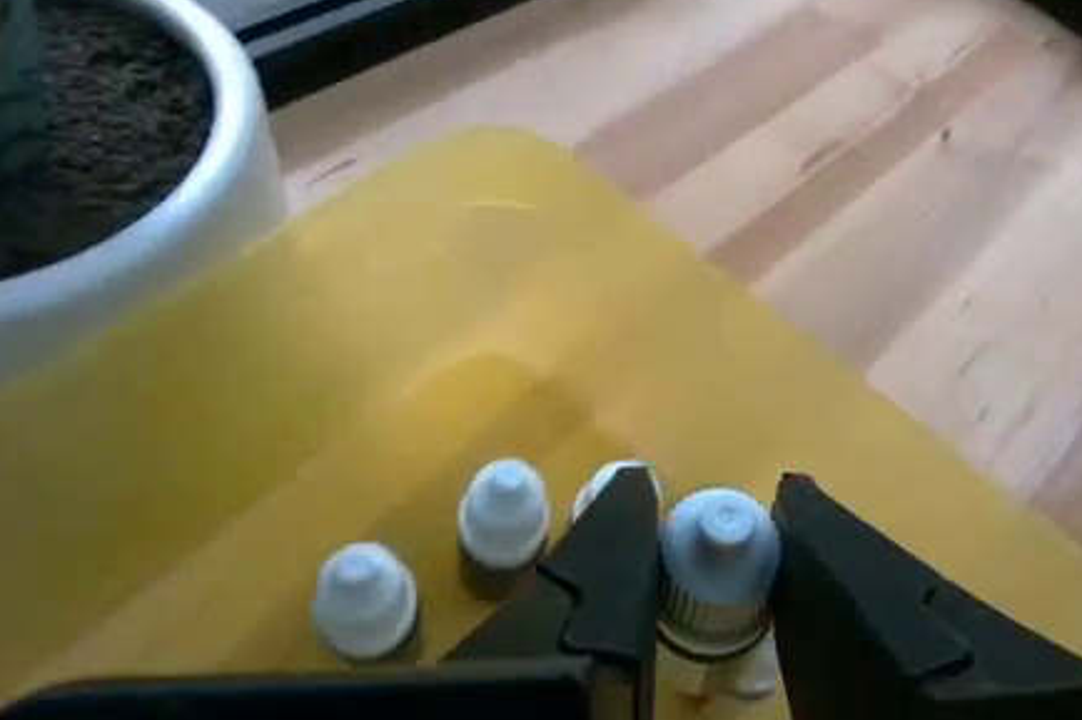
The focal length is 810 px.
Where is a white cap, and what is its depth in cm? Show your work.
Position in the image: (365, 604)
Endpoints: (325, 639), (401, 563)
Span in pixels = sqrt((401 - 325)**2 + (639 - 563)**2) = 107 px
Real span ~ 1.8 cm
Distance from the camera = focal length * real span / span in pixels = 810 * 1.8 / 107 = 13.6 cm
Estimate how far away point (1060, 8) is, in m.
0.369
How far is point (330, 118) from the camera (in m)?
0.249
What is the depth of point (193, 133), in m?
0.146
